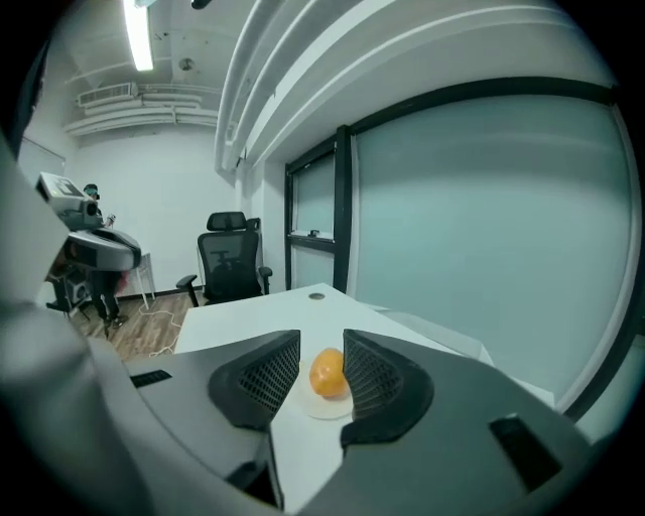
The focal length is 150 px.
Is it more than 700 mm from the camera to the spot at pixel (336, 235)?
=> yes
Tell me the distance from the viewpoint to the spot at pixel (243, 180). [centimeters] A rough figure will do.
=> about 194 cm
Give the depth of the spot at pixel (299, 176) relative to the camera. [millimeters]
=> about 1594 mm
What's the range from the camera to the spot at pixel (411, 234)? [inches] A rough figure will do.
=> about 30 in
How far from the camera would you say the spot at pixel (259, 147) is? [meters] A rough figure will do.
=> about 1.52 m
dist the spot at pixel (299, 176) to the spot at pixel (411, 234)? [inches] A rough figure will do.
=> about 53 in
